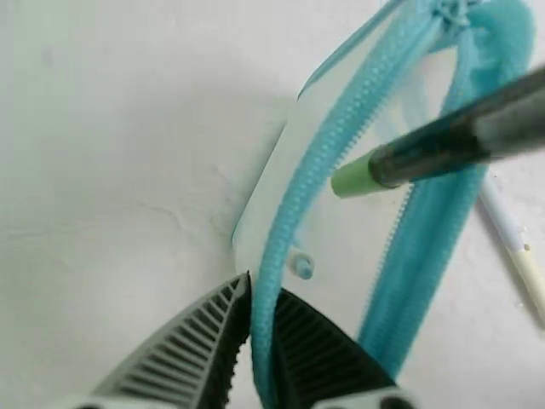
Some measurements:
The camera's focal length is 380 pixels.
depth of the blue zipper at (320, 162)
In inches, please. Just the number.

4.0

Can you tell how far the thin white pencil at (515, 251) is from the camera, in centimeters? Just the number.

28.4

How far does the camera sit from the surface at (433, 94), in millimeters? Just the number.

268

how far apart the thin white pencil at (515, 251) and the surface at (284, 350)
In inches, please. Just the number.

10.0

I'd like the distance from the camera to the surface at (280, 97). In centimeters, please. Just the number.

31.0

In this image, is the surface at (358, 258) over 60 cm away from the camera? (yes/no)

No.

